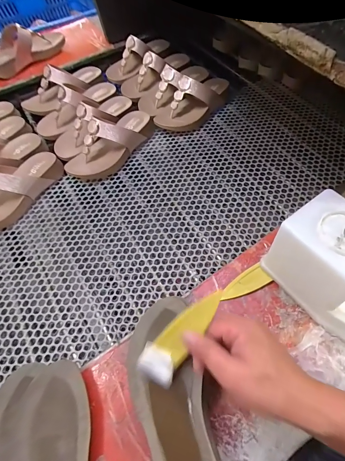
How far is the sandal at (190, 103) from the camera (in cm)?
63.4
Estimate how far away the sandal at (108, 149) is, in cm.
57.3
